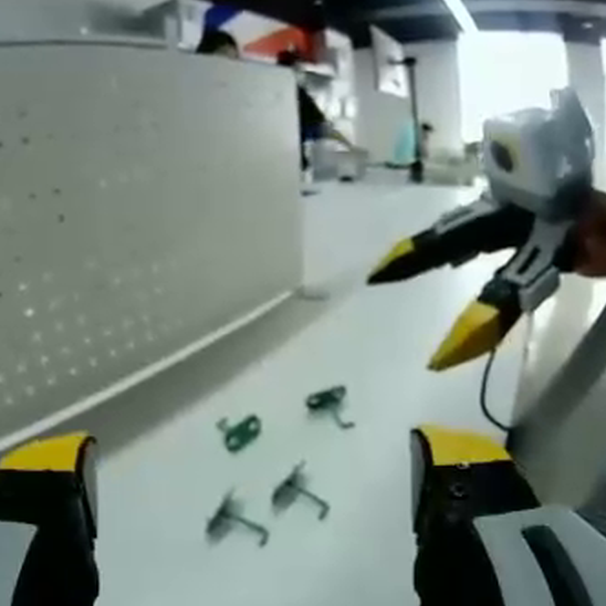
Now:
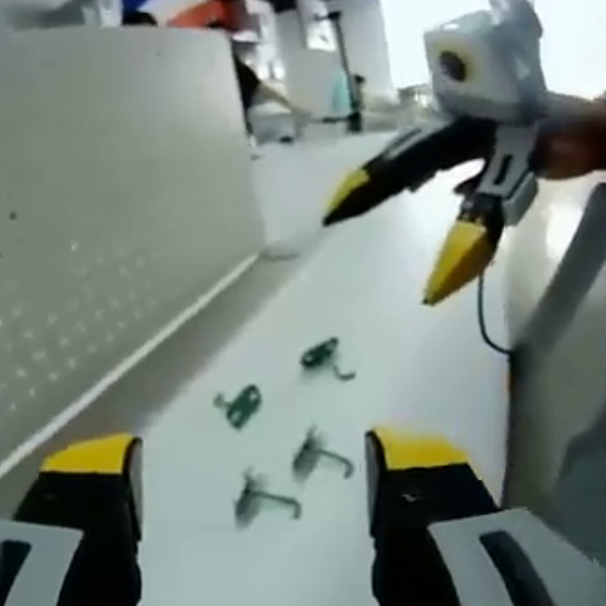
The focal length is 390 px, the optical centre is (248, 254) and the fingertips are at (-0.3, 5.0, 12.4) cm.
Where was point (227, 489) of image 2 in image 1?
[206, 507]
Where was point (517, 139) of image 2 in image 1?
[548, 234]
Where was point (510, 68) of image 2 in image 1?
[552, 165]
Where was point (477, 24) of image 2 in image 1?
[528, 119]
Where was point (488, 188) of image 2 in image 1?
[511, 276]
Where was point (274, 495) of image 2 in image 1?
[247, 521]
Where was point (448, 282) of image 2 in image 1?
[456, 353]
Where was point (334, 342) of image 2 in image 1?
[342, 390]
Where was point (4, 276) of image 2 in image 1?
[41, 271]
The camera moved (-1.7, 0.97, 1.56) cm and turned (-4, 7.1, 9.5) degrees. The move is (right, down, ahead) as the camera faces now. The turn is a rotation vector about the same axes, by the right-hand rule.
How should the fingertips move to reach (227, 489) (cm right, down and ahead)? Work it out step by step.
Match in image 1: (206, 507)
Lens distortion: too large to triangulate
Estimated depth ≈ 24.4 cm
Right of the camera ≈ -1.5 cm
Down from the camera ≈ 17.0 cm
From the fingertips = (right, down, depth) − fingertips = (-1.5, 17.0, 24.4) − (-0.3, 5.0, 12.4) = (-1.2, 12.0, 12.0) cm
Would the fingertips close on that exact spot? no
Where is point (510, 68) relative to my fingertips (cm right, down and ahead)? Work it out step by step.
Match in image 1: (552, 165)
Lens distortion: too large to triangulate
Estimated depth ≈ 17.1 cm
Right of the camera ≈ 15.4 cm
Down from the camera ≈ -10.9 cm
From the fingertips = (right, down, depth) − fingertips = (15.4, -10.9, 17.1) − (-0.3, 5.0, 12.4) = (15.7, -15.9, 4.7) cm
Would the fingertips close on that exact spot? no
